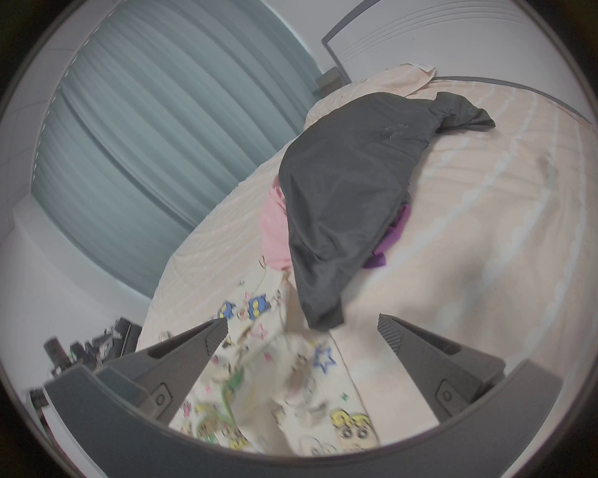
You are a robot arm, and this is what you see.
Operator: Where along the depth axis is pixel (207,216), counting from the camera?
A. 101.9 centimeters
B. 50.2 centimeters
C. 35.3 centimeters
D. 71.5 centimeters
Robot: A.
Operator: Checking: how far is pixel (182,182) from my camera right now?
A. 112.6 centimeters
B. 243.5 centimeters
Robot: A.
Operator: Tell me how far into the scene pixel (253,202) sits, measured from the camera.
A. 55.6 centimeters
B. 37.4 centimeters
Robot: A.
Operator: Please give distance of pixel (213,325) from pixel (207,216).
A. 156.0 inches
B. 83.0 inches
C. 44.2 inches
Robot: C.
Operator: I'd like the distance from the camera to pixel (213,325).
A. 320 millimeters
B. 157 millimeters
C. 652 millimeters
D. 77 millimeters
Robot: D.
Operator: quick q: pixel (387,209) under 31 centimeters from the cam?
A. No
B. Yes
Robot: B.
